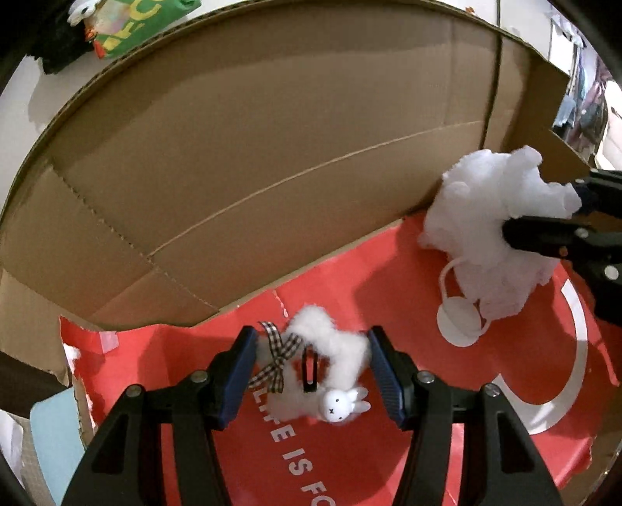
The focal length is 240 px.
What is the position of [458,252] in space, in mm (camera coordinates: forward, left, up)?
(109, -78, 9)

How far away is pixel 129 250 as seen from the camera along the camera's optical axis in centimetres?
7.7

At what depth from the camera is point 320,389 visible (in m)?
0.102

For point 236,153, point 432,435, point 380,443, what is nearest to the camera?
point 432,435

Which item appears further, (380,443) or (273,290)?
(273,290)

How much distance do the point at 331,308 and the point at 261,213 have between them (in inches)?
2.63

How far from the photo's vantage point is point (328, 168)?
0.314 ft

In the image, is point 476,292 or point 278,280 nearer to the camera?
point 476,292

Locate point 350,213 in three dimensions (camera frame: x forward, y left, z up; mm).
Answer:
(127, -22, 31)

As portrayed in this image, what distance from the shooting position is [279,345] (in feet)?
0.374

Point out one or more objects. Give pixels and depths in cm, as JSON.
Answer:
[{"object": "white rabbit plush", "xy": [323, 370], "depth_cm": 11.3}]

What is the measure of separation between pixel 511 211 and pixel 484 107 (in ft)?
0.248

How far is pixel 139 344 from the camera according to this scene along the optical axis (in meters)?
0.108

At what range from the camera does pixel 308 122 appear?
74mm

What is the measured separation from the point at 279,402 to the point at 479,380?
110 mm

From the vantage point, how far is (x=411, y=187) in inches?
5.17

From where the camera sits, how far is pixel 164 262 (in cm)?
9.3

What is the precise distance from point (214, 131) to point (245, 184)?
2.5 cm
